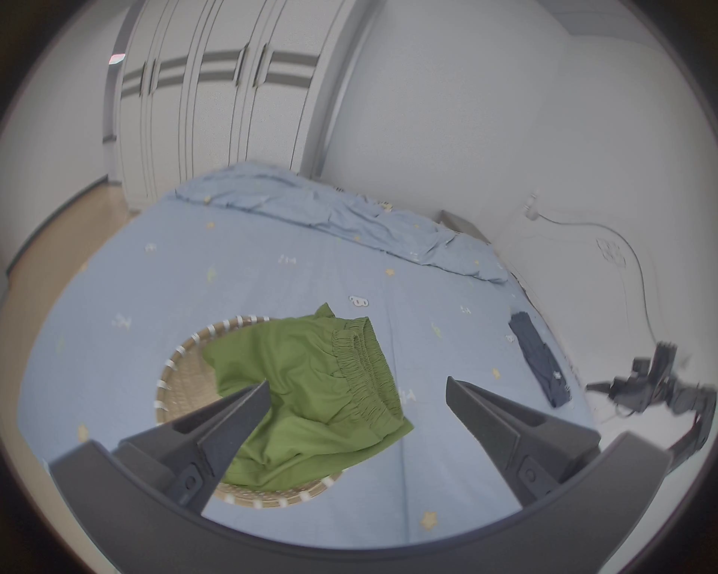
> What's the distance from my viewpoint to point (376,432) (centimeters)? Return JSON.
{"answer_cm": 19.6}
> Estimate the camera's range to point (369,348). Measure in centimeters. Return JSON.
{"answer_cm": 29.1}
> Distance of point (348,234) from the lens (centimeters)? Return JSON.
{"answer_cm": 71.5}
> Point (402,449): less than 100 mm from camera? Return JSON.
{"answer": false}
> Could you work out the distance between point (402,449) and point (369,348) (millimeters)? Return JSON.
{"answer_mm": 204}
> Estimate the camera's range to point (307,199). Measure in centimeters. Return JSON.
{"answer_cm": 69.3}
